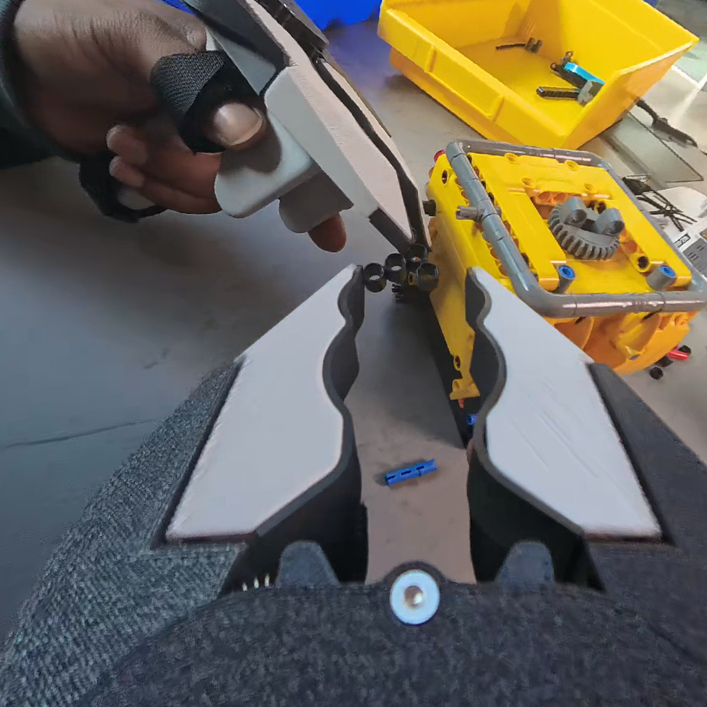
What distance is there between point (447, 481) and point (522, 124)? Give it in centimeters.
The distance is about 29.4 cm.

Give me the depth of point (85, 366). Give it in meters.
It's roughly 0.204 m from the lens.

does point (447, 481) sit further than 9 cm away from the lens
Yes.

